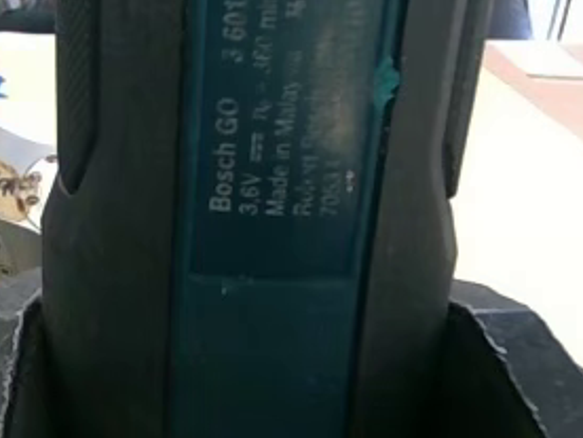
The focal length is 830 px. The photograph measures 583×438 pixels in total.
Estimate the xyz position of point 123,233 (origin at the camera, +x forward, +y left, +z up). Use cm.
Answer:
(6.4, 1.3, -0.1)

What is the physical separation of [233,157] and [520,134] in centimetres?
53.9

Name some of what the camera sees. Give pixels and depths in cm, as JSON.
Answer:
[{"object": "screwdriver barrel", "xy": [279, 121], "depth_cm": 6.1}]

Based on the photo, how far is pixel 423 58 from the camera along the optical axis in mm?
63

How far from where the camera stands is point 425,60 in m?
0.063

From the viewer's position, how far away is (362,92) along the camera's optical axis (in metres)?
0.061

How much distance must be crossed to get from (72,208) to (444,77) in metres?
0.031

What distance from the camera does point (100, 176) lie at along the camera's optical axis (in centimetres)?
6.3

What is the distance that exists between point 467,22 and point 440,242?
1.8 centimetres

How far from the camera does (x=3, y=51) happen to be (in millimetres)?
621

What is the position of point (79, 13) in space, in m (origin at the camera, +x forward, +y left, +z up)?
(0.061, 0.016, 0.015)

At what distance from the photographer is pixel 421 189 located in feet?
0.217

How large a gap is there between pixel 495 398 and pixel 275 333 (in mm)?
19

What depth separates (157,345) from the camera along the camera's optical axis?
0.217ft

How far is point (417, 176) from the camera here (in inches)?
2.58
